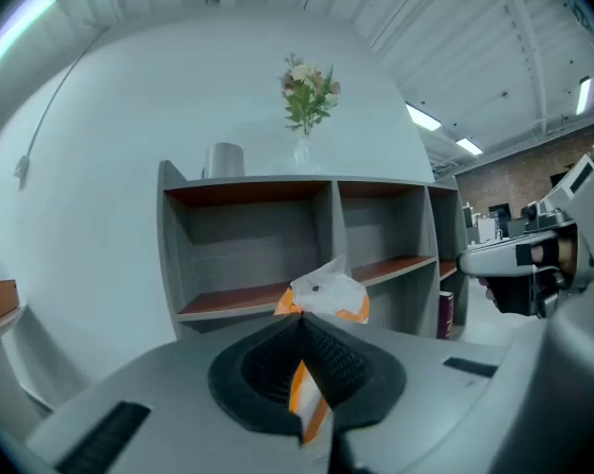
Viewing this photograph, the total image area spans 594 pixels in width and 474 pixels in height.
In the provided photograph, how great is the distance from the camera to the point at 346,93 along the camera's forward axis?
500 millimetres

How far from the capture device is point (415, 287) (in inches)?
17.32

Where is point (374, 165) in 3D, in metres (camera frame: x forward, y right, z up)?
(0.496, 0.270, 0.248)

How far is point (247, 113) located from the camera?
39.0 cm

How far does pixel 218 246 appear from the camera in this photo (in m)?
0.349

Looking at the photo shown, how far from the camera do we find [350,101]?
19.71 inches

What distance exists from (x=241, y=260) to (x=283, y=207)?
0.535 feet

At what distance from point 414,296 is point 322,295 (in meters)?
0.504

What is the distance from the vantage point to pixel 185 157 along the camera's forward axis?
0.341 metres

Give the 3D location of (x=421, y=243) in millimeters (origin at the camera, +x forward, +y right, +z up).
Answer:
(411, 375, -22)

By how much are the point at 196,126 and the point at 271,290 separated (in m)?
0.476

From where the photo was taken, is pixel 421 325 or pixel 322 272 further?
pixel 421 325

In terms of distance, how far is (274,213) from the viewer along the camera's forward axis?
0.389 meters

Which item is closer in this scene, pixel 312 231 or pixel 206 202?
pixel 206 202

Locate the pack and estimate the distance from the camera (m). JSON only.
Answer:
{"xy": [327, 292], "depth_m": 0.129}

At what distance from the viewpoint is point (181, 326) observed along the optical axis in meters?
0.221

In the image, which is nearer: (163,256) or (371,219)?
(163,256)

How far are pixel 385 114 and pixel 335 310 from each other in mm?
830
